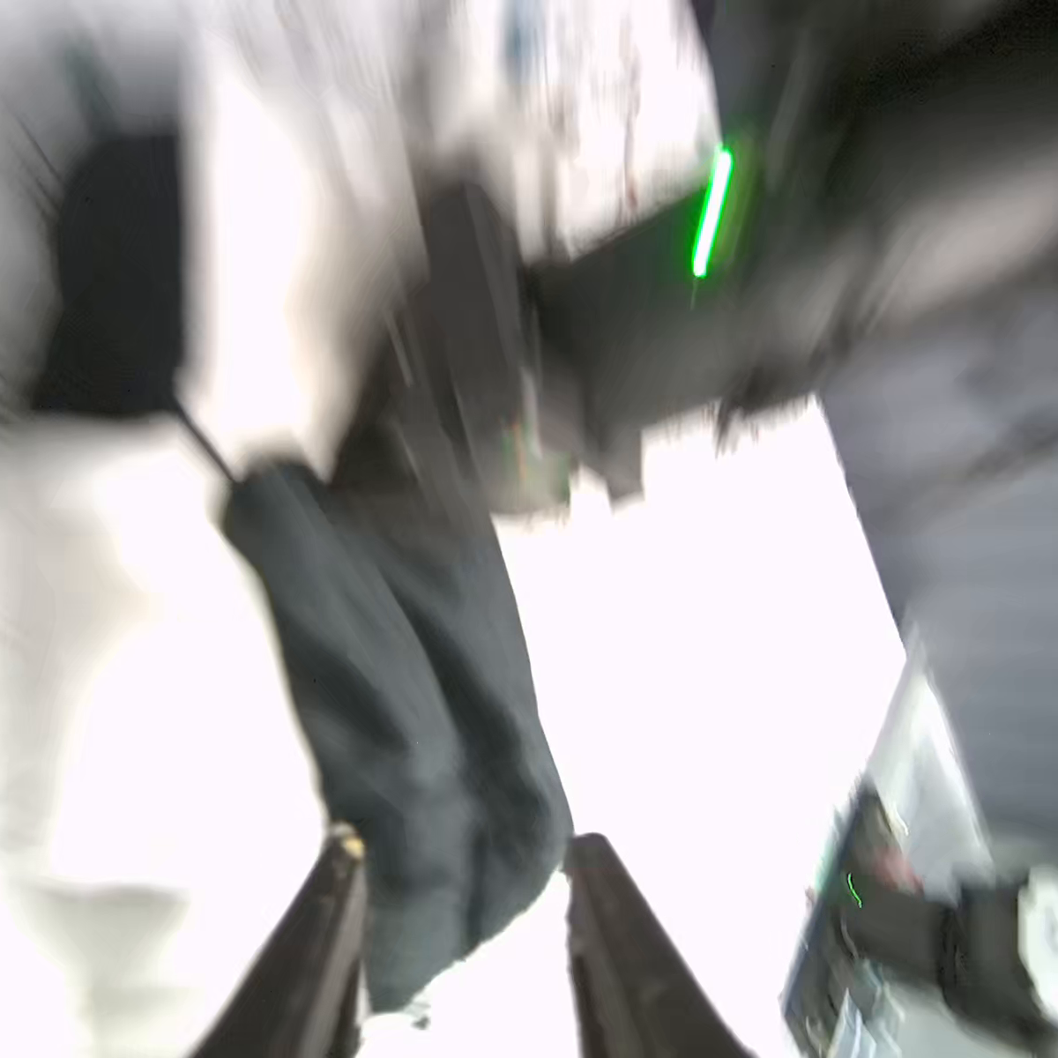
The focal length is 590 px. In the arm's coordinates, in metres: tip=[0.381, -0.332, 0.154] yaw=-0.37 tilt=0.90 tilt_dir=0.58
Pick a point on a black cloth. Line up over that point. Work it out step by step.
Black cloth: at (385, 582)
Where the gripper would land: (219, 760)
Gap right in the image ≈ 0.026 m
Gap up in the image ≈ 0.052 m
Image right, in the arm's axes = (cos(yaw), sin(yaw)) = (cos(-0.37), sin(-0.37)) = (0.932, -0.362)
Image up, in the arm's axes = (-sin(yaw), cos(yaw)) = (0.362, 0.932)
Move = gap right × image right + gap up × image up = 0.026 × (0.932, -0.362) + 0.052 × (0.362, 0.932) = (0.043, 0.039) m
Goal = tip + move = (0.381, -0.332) + (0.043, 0.039) = (0.424, -0.293) m
Length of the move = √(0.043² + 0.039²) = 0.058 m
Lined up already (within 0.02 m)? 0.058 ≥ 0.02, so no
